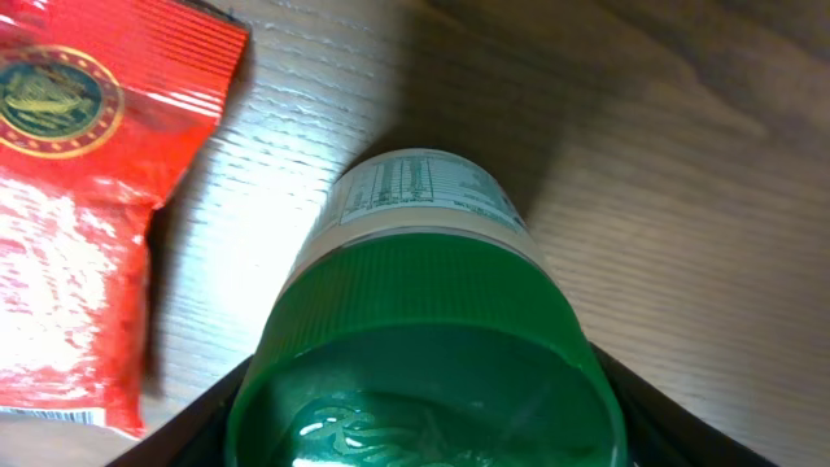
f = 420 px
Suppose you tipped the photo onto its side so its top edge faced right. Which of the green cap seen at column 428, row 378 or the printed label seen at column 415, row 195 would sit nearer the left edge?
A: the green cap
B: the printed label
A

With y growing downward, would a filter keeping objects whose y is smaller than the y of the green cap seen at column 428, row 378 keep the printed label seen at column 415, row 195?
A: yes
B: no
A

